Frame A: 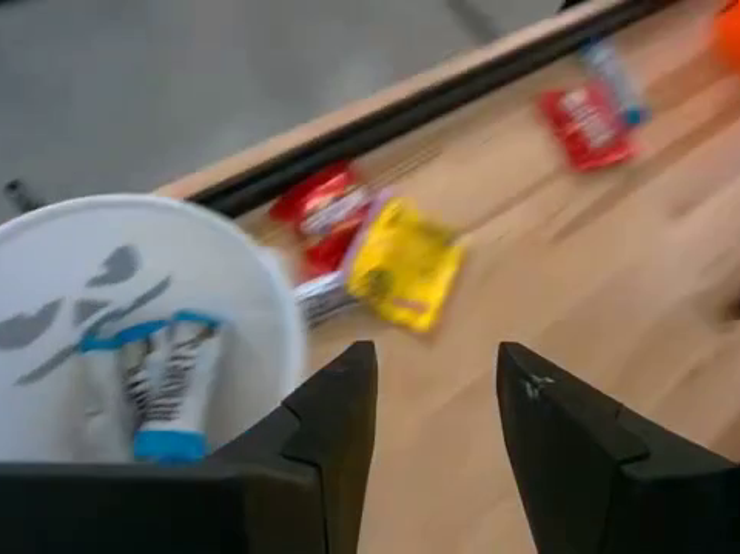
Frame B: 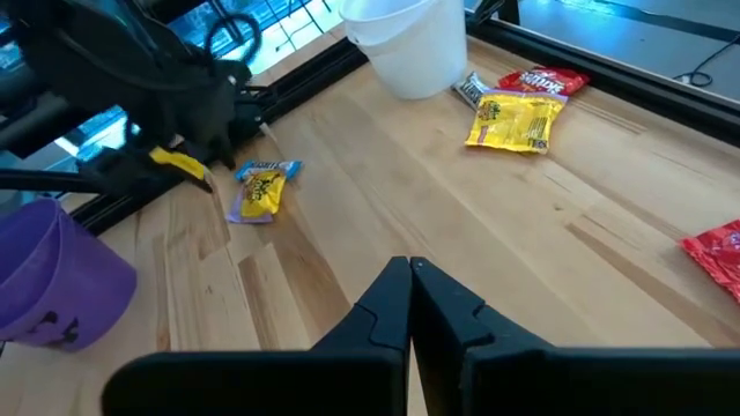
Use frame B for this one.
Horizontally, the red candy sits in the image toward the right.
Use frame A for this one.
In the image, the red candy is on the right.
